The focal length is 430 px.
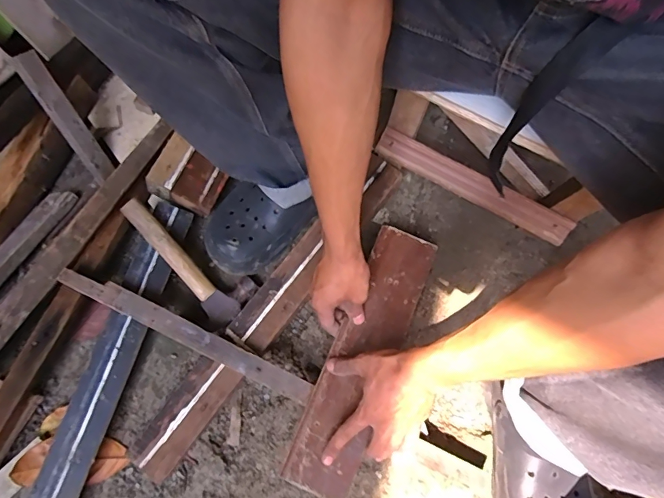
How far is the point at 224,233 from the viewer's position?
23.81 inches

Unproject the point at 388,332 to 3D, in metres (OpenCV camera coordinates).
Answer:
(0.073, 0.110, 0.567)

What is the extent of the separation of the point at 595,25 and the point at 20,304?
0.67m

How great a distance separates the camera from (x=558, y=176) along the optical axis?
2.410 ft

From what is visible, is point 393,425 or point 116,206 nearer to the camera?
point 393,425

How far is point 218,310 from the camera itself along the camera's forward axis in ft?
1.99

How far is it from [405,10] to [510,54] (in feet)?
0.30

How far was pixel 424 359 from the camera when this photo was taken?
417 mm

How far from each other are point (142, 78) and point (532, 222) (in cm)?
52.1

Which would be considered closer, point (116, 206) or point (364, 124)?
point (364, 124)

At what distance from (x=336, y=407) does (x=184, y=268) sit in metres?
0.28

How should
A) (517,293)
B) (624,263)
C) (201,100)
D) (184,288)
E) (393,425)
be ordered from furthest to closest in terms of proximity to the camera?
(184,288) > (393,425) > (201,100) > (517,293) > (624,263)

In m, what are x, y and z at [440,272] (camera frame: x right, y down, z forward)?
(0.168, 0.037, 0.680)

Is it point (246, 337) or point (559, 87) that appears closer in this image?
point (559, 87)

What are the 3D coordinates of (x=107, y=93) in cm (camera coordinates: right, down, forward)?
(-37.6, -25.8, 70.9)

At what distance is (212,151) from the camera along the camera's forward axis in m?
0.47

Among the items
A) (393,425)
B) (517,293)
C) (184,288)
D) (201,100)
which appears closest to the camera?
(517,293)

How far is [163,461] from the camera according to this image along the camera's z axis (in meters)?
0.53

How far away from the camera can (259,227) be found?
1.990 feet

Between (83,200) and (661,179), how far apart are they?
28.38 inches

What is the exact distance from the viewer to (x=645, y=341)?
256 millimetres

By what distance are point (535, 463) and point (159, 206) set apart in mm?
587

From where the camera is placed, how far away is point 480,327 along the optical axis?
364mm
